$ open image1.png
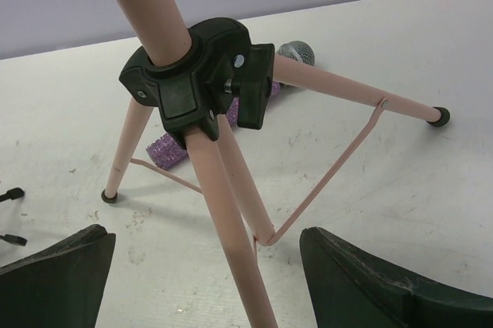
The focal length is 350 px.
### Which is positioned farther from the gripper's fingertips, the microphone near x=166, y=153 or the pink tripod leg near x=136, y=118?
The microphone.

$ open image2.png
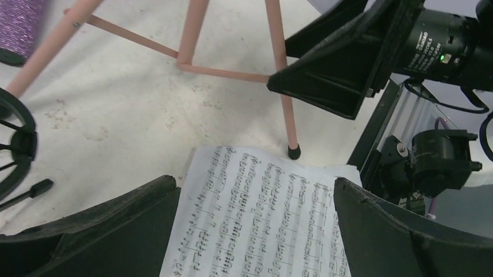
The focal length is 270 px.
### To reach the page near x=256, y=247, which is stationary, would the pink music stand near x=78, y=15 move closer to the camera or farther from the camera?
Farther.

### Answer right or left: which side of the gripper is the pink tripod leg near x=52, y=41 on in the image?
Left.

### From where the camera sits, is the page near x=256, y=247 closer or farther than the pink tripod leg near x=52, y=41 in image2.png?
Farther.

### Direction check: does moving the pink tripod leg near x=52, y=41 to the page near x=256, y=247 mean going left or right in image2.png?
Right.

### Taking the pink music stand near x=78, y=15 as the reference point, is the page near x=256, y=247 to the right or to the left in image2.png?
Right.

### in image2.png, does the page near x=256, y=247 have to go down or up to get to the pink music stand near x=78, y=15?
Up.

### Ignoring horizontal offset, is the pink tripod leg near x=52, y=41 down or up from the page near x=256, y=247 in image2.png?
Up.

